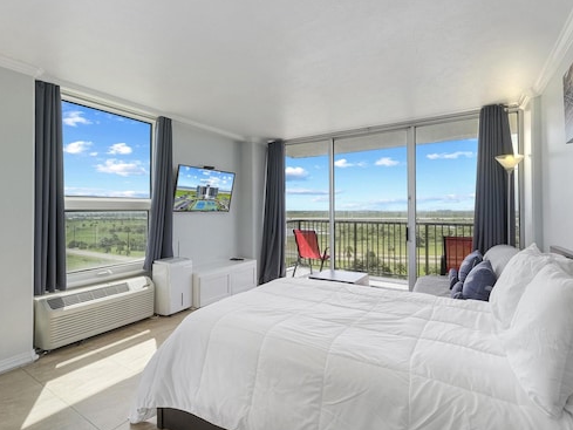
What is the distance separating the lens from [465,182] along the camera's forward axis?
4.12 metres

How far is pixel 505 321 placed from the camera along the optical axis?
62.4 inches

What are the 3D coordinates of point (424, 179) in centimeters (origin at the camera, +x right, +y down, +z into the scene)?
(187, -48, 436)

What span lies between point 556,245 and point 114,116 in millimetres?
4411

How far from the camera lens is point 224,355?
155cm

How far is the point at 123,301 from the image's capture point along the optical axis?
10.7 ft

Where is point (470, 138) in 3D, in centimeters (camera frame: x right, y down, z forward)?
(237, -99, 415)

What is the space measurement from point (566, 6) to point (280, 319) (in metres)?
2.40

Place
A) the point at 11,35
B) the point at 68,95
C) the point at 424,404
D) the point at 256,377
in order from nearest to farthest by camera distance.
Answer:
the point at 424,404 < the point at 256,377 < the point at 11,35 < the point at 68,95

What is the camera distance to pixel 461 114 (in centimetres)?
397

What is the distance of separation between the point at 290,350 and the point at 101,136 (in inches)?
124

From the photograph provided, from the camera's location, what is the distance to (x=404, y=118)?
4151mm

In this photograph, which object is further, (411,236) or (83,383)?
(411,236)

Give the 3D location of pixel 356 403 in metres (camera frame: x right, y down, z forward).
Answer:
(0.26, 0.71, 1.23)

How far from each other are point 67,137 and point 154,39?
5.37ft

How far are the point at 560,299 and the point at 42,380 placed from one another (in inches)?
123

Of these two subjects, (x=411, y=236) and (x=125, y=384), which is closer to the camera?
(x=125, y=384)

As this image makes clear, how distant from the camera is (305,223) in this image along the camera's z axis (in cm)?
560

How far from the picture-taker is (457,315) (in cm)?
180

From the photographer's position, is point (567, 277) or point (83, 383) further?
point (83, 383)

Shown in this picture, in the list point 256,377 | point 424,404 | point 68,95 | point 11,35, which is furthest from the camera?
point 68,95

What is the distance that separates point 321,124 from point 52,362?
390 cm

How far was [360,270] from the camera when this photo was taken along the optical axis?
217 inches
